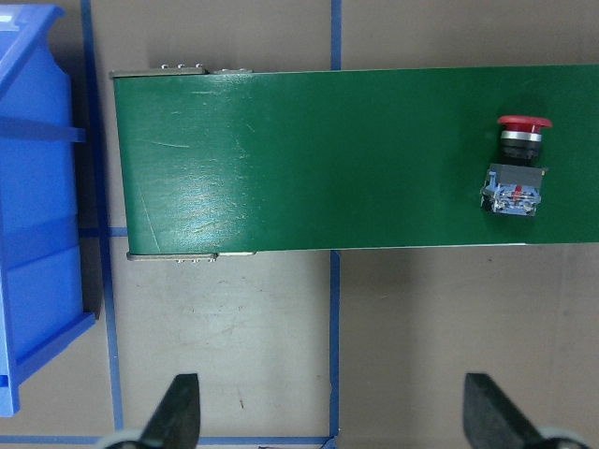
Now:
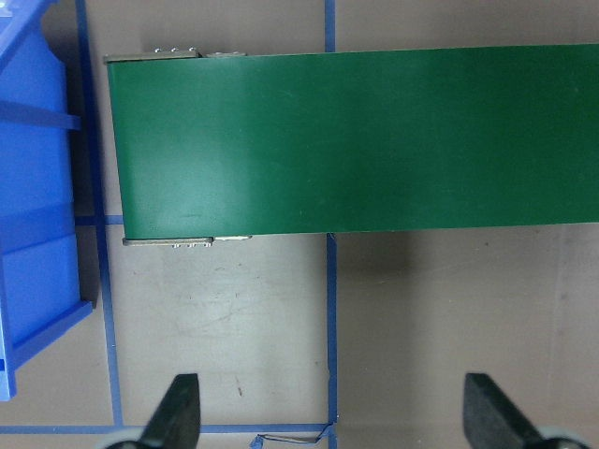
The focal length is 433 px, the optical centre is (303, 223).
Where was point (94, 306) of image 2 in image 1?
[96, 317]
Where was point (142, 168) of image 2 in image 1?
[147, 184]
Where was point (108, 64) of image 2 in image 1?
[114, 79]
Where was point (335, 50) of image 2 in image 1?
[341, 68]
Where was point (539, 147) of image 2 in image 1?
[544, 167]
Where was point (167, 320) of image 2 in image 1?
[169, 332]
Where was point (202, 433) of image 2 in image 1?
[203, 442]
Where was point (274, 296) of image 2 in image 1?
[277, 310]
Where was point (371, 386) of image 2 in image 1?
[372, 400]
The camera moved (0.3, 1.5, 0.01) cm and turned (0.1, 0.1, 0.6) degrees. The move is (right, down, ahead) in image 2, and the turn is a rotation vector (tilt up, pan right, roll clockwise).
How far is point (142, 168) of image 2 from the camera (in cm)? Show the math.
Same point in image 1: (147, 184)
Lens distortion: small
With the camera's turn undone = (147, 184) rotated by (-0.1, -0.1, -0.6) degrees = (146, 186)
Shift in y = 186 - 168 = 18 px
Pixels from centre = 186 - 223 = -37 px
Depth = (focal length × move down - pixels from centre × move ahead) / shift = (433 × 1.5 - (-37) × 0.01) / 18 = (649.5 - (-0.37)) / 18 = 649.87 / 18 = 36.1 cm
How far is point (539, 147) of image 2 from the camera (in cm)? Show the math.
Same point in image 1: (544, 167)
Lens distortion: small
With the camera's turn undone = (544, 167) rotated by (-0.1, -0.1, -0.6) degrees = (542, 165)
Shift in y = 165 - 147 = 18 px
Pixels from centre = 165 - 223 = -58 px
Depth = (focal length × move down - pixels from centre × move ahead) / shift = (433 × 1.5 - (-58) × 0.01) / 18 = (649.5 - (-0.58)) / 18 = 650.08 / 18 = 36.1 cm
